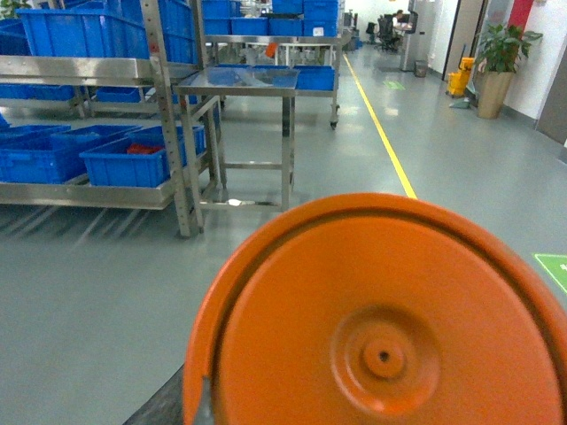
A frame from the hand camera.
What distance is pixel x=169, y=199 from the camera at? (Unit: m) 1.759 metres
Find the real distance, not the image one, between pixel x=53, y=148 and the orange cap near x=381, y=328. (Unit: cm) 242.5 centimetres
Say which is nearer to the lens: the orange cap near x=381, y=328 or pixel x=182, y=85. the orange cap near x=381, y=328
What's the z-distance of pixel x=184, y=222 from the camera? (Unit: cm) 188.5 centimetres
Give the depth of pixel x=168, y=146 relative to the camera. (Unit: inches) 65.3 inches
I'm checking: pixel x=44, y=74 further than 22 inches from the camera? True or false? true
